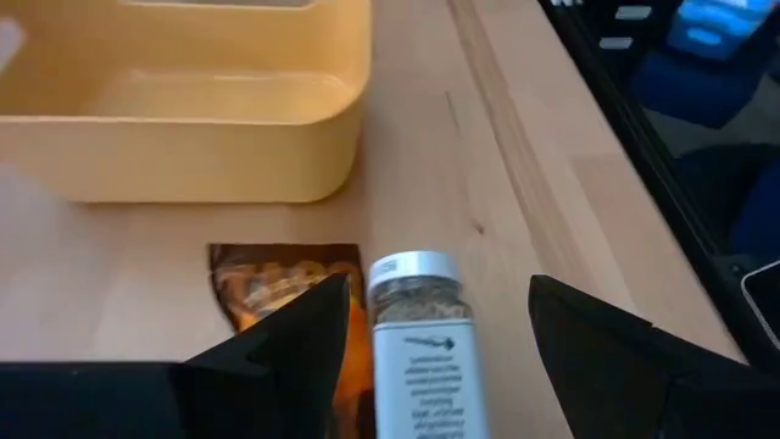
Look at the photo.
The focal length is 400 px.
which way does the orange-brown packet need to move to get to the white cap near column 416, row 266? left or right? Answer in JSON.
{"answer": "right"}
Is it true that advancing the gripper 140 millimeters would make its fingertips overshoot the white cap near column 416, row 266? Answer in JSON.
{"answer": true}
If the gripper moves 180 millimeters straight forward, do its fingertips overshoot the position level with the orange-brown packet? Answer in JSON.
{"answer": true}
